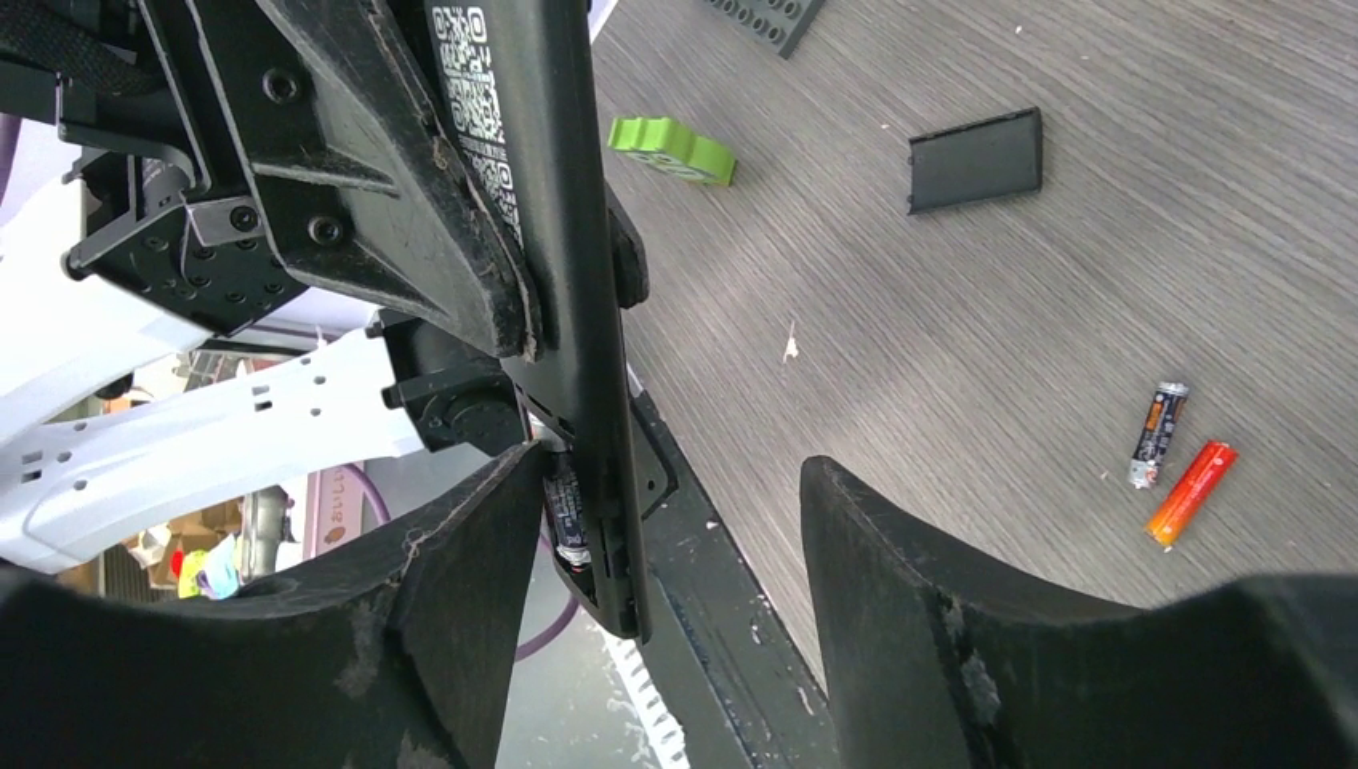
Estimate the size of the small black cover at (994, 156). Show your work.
Actual span ~ 5.8 cm
Edges: (914, 172), (1041, 147)
Span in the image = sqrt((1041 - 914)**2 + (172 - 147)**2) = 129 px
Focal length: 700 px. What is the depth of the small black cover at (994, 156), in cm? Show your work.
Distance = focal length * actual span / span in the image = 700 * 5.8 / 129 = 31.5 cm
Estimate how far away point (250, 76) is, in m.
0.136
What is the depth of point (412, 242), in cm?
12.8
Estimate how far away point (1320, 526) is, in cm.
23.8
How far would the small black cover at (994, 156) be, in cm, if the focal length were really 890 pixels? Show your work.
Distance = focal length * actual span / span in the image = 890 * 5.8 / 129 = 40.0 cm
